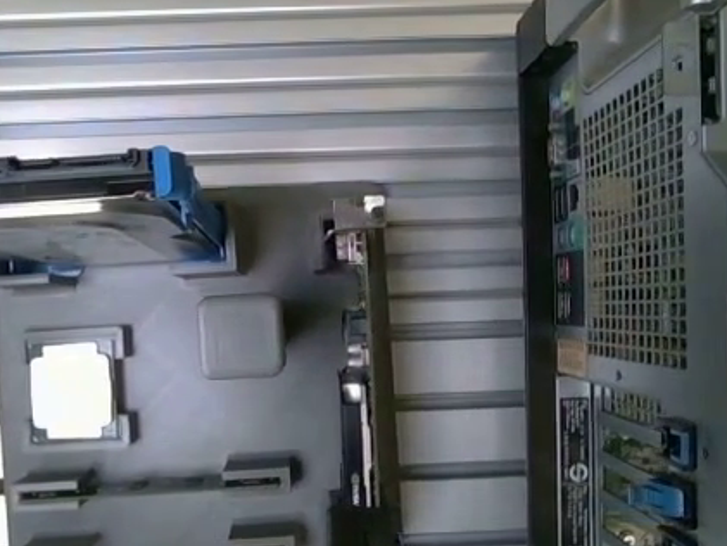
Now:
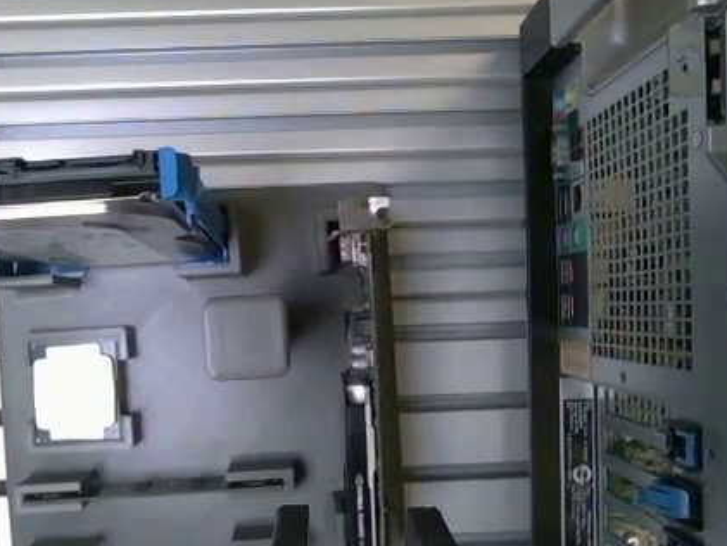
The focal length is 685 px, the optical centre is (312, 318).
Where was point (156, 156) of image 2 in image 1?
[150, 155]
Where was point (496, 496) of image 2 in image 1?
[493, 495]
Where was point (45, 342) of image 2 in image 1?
[42, 341]
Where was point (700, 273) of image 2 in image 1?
[694, 272]
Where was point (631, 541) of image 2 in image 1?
[627, 540]
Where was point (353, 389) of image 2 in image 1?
[348, 388]
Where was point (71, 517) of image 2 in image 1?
[68, 516]
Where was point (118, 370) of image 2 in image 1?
[115, 369]
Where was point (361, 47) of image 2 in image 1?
[358, 46]
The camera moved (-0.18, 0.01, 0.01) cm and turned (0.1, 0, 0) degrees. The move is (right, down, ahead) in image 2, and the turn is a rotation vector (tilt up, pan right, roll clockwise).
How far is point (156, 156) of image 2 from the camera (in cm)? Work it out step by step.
Same point in image 1: (150, 155)
Lens distortion: small
With the camera's turn undone = (150, 155) rotated by (-0.1, 0, 0) degrees = (150, 156)
Shift in x = 150 − 156 = -6 px, too small to triangulate
Depth ≈ 22.1 cm
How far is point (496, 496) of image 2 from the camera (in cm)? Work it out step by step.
Same point in image 1: (493, 495)
Lens distortion: small
With the camera's turn undone = (493, 495) rotated by (-0.1, 0, 0) degrees = (493, 496)
Shift in x = 493 − 496 = -3 px, too small to triangulate
Depth ≈ 38.1 cm
